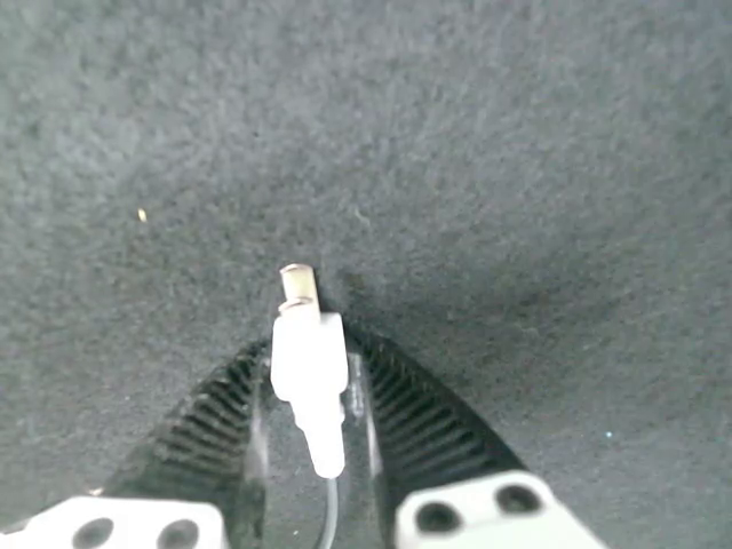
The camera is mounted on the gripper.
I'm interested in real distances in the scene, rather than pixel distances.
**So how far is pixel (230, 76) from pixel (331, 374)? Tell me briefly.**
Straight-line distance, pixel (230, 76) to pixel (331, 374): 0.066 m.

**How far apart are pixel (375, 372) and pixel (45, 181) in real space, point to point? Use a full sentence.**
Measured point to point, pixel (375, 372) and pixel (45, 181) are 0.085 m apart.

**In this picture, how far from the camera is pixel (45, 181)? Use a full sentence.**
The camera is separated from pixel (45, 181) by 0.116 m.

